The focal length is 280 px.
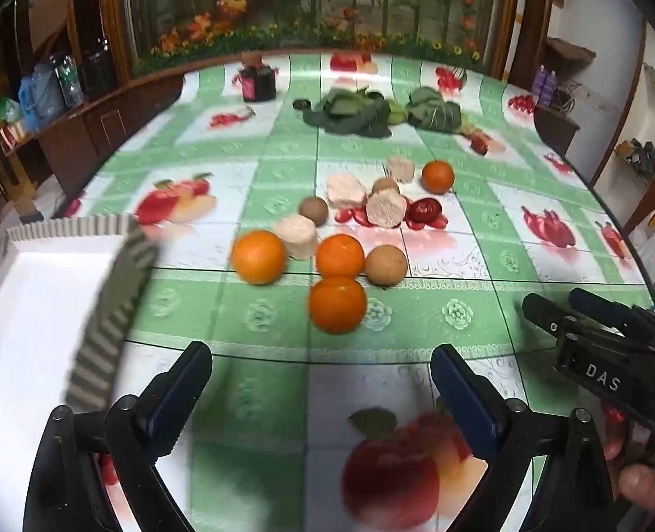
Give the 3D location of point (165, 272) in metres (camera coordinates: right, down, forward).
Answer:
(-0.118, 0.004, 0.177)

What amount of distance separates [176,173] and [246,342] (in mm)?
215

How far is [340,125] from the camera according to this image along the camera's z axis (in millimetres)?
311

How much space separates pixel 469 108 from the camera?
0.44 m

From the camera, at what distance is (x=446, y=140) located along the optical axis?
333 millimetres

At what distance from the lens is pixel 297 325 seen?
0.16 meters

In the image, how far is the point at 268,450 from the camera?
11.1 centimetres

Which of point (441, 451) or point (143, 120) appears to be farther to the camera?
point (143, 120)

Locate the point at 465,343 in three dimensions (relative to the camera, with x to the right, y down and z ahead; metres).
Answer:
(0.087, 0.048, 0.153)

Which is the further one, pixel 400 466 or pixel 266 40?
pixel 266 40

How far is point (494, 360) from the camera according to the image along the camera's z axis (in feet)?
0.47

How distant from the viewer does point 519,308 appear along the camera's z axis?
17.0cm

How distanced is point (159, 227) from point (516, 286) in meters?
0.30

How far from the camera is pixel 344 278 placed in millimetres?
149

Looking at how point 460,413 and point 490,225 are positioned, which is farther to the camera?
point 490,225

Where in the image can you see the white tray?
(33, 303)

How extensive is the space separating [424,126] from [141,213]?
36.9 centimetres

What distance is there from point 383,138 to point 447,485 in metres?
0.34
